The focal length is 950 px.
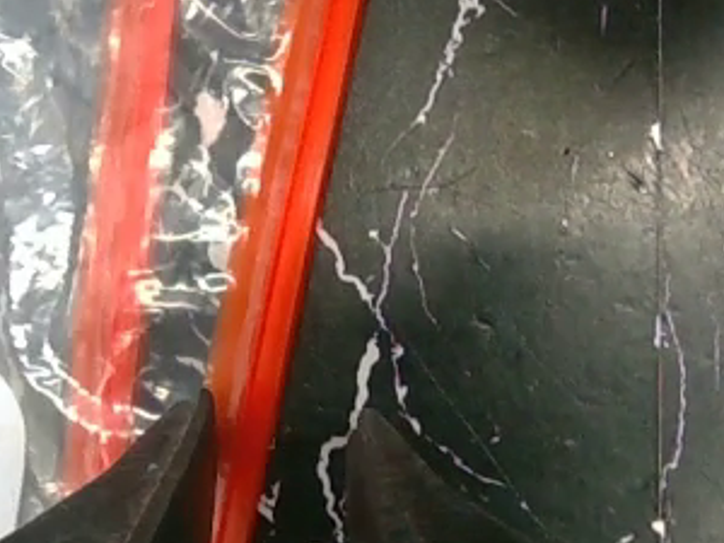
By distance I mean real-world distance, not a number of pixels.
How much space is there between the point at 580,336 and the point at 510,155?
0.030 metres

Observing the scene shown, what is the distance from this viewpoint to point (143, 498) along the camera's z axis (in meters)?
0.101

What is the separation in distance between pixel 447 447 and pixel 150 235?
5.9cm

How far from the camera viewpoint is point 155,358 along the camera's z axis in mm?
155

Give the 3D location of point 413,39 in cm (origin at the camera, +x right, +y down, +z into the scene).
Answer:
(0.8, -3.6, 15.0)

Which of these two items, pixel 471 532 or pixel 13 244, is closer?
pixel 471 532

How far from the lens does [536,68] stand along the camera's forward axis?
148 millimetres

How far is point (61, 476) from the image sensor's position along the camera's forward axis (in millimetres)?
156

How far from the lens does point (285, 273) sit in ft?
0.488

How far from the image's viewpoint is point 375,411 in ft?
0.467

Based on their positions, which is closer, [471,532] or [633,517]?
[471,532]

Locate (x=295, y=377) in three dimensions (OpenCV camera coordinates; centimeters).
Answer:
(-1.1, 1.7, 15.2)

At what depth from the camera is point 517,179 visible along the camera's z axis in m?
0.148

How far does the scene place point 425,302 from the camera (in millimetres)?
150

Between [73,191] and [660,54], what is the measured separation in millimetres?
95

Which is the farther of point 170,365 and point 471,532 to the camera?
point 170,365

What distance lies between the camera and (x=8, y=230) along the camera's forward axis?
0.516 ft

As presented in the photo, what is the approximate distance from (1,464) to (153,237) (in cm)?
4.8

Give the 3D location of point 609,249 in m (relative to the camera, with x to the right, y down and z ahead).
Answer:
(0.037, -0.003, 0.146)

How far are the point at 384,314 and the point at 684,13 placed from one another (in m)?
0.063

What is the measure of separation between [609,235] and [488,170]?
0.068 feet
